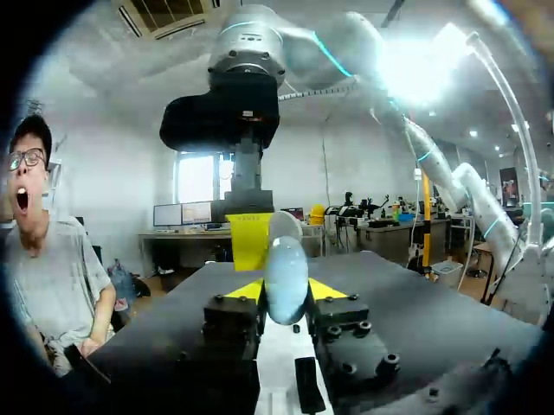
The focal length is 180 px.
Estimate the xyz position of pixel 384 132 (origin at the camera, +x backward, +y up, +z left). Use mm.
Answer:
(-2673, 1405, -1774)

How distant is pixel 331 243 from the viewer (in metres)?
2.46

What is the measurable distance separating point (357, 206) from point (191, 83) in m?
2.49

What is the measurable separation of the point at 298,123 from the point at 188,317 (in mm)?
3049

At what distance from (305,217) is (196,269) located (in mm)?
1889

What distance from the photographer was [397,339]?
0.575 feet

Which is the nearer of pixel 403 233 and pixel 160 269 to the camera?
pixel 403 233

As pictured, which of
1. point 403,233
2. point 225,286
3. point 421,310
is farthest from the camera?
point 403,233

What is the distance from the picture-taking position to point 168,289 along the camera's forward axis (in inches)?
68.34

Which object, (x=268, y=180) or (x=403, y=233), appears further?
(x=268, y=180)

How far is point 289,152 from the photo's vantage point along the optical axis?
2.80 meters

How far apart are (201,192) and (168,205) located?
649 millimetres

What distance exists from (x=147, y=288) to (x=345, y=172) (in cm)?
325.7

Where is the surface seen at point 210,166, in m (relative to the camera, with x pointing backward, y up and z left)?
(-2.837, 0.763, 1.255)

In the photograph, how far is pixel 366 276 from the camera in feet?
1.47

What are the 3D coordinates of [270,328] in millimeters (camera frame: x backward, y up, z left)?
(-252, -190, 24)

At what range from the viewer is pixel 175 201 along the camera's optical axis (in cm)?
266.4

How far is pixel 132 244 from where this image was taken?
1851 mm

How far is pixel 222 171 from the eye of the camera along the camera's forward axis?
2851 mm

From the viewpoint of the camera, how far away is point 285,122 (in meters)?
2.79

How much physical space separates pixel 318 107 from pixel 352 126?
26.77 inches

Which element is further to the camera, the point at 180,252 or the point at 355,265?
the point at 180,252

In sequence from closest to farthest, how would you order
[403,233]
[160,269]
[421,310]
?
[421,310] < [403,233] < [160,269]
